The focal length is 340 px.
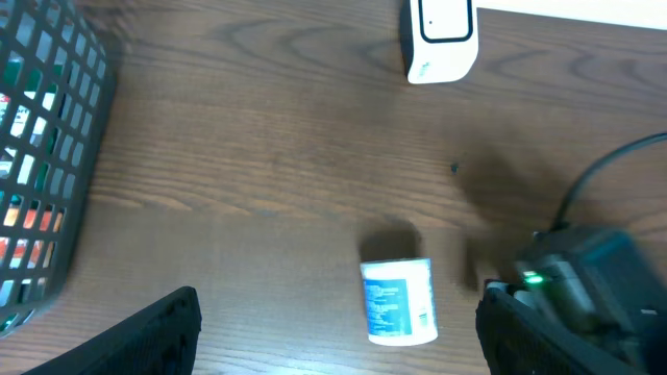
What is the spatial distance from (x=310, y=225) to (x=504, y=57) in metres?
0.39

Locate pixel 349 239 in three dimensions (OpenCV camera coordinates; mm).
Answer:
(17, 66, 430)

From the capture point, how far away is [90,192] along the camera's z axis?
413mm

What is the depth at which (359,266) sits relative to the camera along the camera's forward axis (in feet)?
1.39

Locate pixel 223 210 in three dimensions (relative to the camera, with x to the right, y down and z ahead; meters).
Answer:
(-0.140, 0.030, 0.423)

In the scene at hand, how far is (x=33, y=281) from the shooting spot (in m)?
0.34

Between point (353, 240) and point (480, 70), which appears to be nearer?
point (353, 240)

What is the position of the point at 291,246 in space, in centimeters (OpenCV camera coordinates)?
(-5.5, 7.3, 42.1)

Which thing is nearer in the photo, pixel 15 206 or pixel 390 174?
pixel 15 206

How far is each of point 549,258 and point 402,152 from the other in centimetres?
26.3

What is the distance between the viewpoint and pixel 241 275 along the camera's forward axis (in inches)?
16.08

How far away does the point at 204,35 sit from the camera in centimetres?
47.4

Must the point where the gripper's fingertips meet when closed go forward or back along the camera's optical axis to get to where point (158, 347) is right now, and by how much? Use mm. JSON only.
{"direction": "back", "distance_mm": 17}

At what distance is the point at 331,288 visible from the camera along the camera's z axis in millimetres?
415

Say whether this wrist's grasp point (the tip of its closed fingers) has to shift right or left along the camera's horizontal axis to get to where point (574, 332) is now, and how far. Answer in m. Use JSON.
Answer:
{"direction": "right", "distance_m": 0.150}

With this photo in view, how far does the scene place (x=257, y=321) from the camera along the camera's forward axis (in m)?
0.40

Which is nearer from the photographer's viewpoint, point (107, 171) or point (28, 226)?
point (28, 226)

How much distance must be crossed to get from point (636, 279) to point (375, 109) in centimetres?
34.1

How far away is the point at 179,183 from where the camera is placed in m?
0.43

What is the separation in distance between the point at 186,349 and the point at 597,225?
0.55 m

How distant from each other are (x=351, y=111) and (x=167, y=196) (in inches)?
10.39

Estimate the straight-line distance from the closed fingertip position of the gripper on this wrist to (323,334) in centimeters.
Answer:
33.9

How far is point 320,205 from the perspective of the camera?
1.429 ft

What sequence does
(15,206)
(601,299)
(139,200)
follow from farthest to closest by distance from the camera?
1. (139,200)
2. (15,206)
3. (601,299)

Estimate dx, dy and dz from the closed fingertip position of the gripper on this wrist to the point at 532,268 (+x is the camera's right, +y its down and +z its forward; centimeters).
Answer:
(13.7, 2.2, 13.8)

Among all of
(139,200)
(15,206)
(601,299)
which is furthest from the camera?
(139,200)

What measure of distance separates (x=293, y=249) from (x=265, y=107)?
0.635 ft
